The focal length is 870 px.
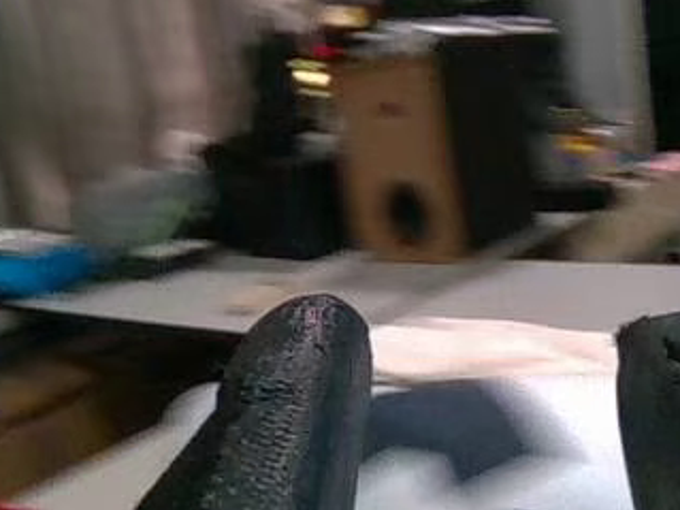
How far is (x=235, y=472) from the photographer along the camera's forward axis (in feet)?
0.22

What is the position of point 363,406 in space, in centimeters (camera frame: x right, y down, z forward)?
(0.3, 1.5, 8.6)

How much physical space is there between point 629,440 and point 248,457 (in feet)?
0.15

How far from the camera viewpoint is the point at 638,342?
9.0 centimetres

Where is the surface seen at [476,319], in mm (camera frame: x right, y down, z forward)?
(146, 69, 910)

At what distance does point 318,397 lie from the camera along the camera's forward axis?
7.5 centimetres

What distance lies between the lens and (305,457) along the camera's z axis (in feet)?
0.22

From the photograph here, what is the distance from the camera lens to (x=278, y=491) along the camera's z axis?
0.211 feet

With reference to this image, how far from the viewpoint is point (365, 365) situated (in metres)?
0.09

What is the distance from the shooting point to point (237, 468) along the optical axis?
6.6 cm

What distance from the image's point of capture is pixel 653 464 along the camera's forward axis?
0.269 ft

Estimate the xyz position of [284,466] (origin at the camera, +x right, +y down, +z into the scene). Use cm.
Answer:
(-0.4, 1.6, 6.7)

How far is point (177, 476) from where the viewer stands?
68 millimetres
